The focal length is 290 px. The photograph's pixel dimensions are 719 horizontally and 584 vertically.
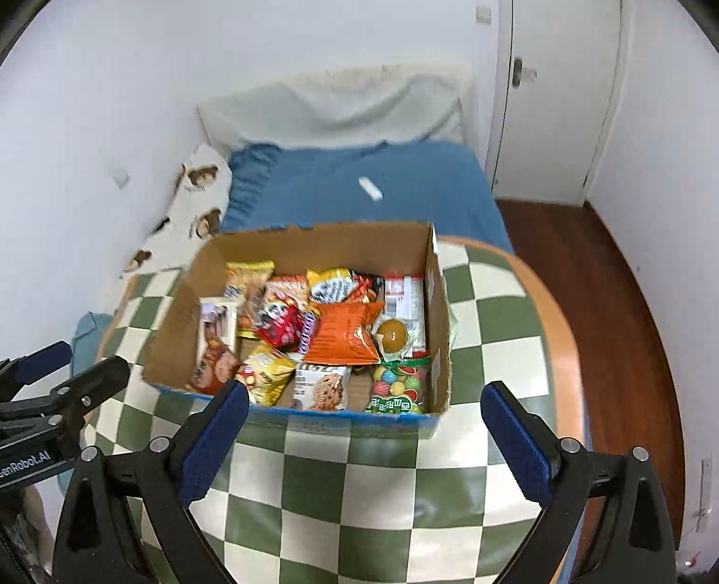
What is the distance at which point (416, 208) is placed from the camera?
1181 mm

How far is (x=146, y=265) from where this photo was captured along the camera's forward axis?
1.032 metres

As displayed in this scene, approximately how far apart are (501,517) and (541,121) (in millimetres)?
1939

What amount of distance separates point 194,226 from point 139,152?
0.530m

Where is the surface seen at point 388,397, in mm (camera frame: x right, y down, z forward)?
(33, 122, 321)

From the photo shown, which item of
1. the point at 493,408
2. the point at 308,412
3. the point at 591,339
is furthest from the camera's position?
the point at 591,339

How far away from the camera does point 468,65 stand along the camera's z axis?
1100 mm

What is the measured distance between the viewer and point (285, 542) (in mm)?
255

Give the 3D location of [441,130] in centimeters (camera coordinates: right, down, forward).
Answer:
(47.3, -95.1, 145.8)

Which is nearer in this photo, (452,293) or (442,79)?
(452,293)

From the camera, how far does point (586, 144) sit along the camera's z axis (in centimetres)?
130.7

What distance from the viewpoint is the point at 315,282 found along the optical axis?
46.7 centimetres

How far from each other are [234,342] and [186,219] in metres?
1.153

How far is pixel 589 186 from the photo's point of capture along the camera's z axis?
1.602 metres

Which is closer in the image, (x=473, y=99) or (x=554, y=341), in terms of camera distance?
(x=554, y=341)

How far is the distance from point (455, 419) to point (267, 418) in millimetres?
216

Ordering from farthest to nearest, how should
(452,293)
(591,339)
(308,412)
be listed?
(591,339) → (452,293) → (308,412)

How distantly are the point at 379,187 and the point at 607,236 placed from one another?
1.756 meters

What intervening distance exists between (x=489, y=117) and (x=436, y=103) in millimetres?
350

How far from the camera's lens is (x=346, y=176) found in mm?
1371

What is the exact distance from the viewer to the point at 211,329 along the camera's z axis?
38.9 centimetres

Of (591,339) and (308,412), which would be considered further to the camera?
(591,339)

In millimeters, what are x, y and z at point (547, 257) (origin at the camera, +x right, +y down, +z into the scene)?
(1157, -222, 1503)
